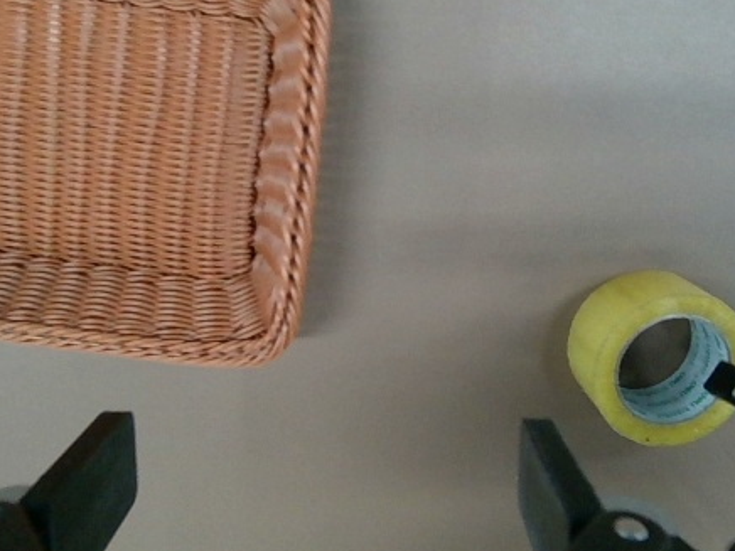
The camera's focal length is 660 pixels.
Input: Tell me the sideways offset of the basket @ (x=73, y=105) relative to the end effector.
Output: Left: 18.1cm
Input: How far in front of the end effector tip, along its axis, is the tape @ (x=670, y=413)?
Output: 27.9cm
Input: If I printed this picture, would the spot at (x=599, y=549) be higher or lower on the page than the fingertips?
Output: Lower
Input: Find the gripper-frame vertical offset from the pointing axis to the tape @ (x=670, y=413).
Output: Down: 10.7cm
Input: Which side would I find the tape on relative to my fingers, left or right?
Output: Right
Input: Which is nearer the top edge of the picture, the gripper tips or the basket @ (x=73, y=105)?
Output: The basket @ (x=73, y=105)
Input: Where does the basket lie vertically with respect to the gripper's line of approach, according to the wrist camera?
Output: Up: 10.4cm
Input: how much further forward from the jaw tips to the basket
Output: 26.4cm
